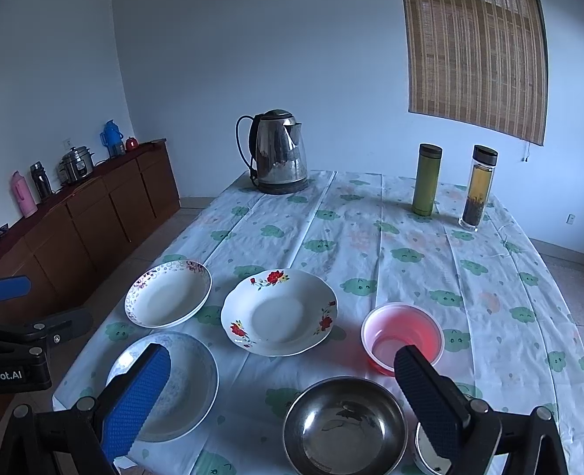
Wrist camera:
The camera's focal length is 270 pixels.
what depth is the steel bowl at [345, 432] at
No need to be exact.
The camera is 9 inches from the steel bowl at [345, 432].
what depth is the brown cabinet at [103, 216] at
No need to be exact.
The camera is 69 inches from the brown cabinet at [103, 216].
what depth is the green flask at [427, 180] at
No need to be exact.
The camera is 24 inches from the green flask at [427, 180].
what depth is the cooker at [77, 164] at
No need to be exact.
The camera is 59 inches from the cooker at [77, 164].
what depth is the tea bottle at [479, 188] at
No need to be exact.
The camera is 21 inches from the tea bottle at [479, 188].
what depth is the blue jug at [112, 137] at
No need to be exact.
The camera is 79 inches from the blue jug at [112, 137].
